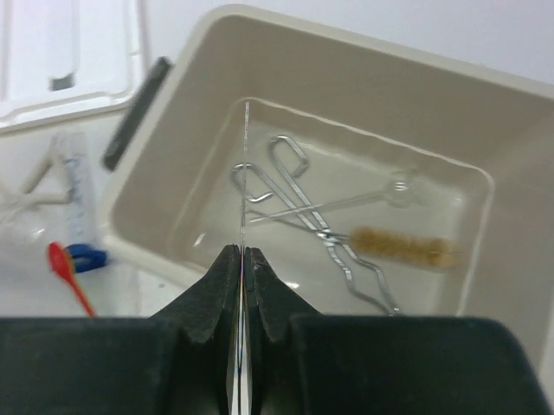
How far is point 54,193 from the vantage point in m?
0.404

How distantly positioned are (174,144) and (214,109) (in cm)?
6.6

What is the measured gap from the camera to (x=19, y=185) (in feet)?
1.338

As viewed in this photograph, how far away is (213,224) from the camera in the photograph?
0.388 metres

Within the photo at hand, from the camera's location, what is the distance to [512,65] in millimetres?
434

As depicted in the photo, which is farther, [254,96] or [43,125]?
[43,125]

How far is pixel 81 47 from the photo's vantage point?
1.511 feet

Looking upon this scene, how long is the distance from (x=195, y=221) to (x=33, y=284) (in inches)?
7.27

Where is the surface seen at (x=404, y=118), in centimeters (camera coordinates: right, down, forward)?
(11.0, -7.7, 33.4)

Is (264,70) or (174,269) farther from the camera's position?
(264,70)

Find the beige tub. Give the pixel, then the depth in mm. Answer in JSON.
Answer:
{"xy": [402, 60], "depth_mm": 275}

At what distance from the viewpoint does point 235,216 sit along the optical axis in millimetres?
389

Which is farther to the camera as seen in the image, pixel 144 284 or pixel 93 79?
pixel 93 79

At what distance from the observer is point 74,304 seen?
367mm

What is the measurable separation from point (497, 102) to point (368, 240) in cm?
15.9

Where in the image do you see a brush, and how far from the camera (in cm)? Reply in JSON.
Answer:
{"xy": [402, 246], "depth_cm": 37.3}

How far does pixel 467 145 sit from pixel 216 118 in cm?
22.4

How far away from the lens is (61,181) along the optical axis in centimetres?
40.7

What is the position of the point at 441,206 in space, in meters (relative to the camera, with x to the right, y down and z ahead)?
(0.162, -0.001, 0.384)
